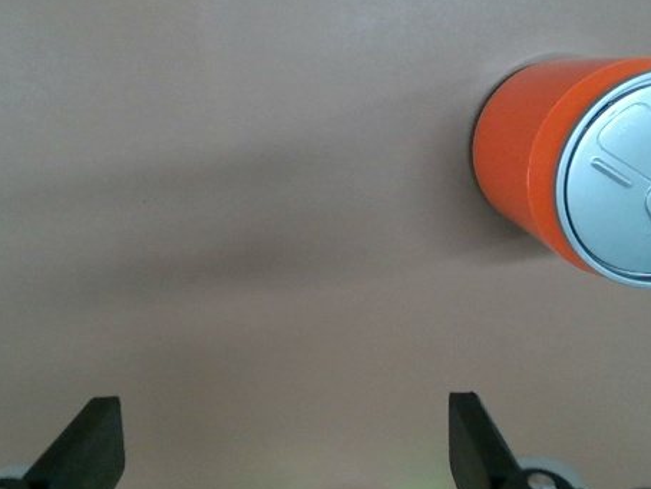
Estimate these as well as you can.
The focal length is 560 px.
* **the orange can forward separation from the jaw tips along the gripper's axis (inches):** 9.3
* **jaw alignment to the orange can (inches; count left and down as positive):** [-9.2, -2.3]
